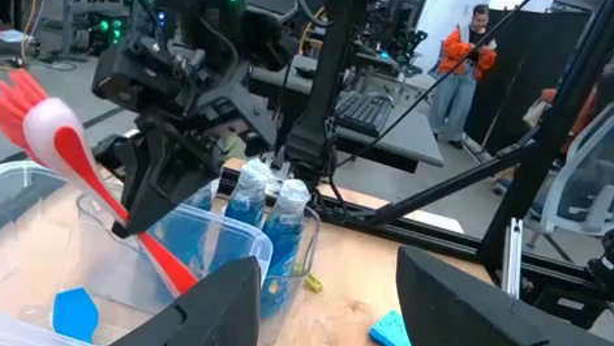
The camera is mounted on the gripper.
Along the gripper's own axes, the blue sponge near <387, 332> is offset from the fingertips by 0.114 meters right, 0.285 meters down and 0.327 meters forward.
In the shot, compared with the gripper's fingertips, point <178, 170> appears higher.
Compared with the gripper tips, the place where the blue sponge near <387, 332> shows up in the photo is lower.
